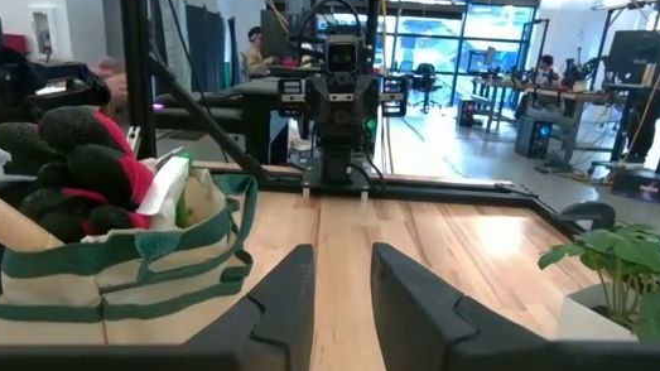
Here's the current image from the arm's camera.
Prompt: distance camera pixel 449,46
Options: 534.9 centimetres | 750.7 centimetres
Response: 534.9 centimetres

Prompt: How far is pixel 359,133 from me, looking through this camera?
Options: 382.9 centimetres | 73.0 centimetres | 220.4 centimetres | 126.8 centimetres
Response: 73.0 centimetres

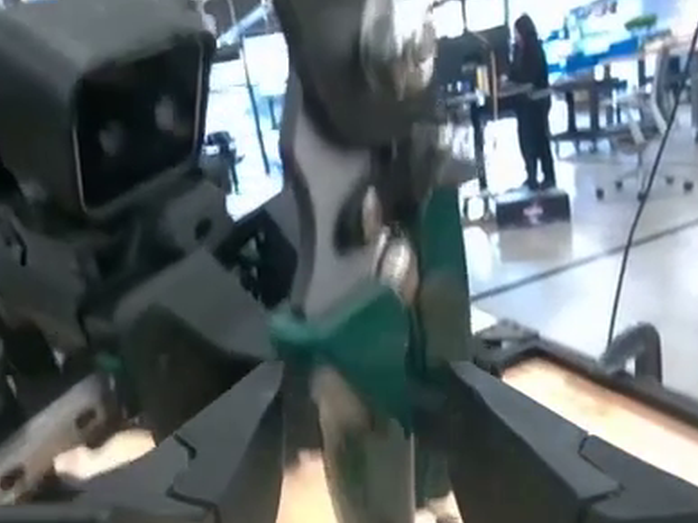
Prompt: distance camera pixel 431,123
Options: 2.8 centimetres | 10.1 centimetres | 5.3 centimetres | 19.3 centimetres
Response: 10.1 centimetres

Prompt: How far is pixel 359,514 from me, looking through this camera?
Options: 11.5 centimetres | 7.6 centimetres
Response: 11.5 centimetres

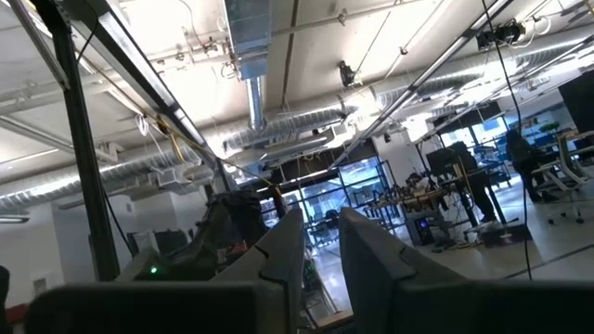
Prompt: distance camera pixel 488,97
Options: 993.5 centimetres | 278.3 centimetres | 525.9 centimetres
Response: 525.9 centimetres

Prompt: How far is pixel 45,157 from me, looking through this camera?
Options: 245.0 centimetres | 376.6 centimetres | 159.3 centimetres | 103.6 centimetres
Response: 376.6 centimetres

